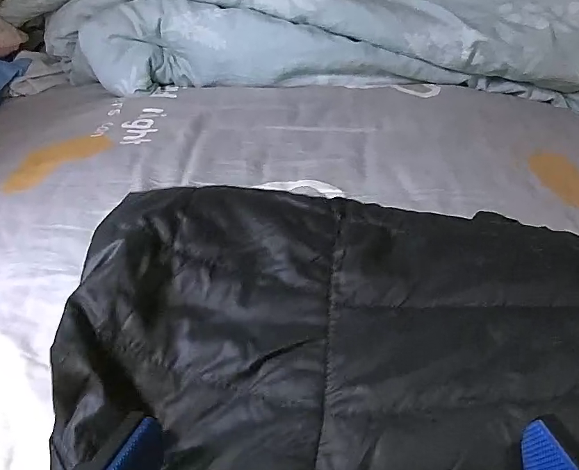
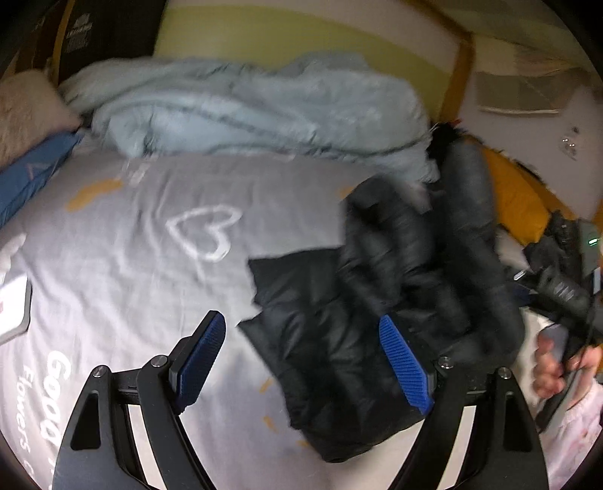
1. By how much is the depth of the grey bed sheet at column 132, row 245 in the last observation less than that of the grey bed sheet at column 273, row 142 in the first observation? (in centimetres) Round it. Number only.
20
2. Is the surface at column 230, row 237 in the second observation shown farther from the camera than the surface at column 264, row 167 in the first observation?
No.
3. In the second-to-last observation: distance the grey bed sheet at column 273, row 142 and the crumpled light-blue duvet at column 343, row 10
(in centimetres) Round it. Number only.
23
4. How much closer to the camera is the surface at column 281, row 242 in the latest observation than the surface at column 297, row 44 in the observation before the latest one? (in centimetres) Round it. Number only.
20
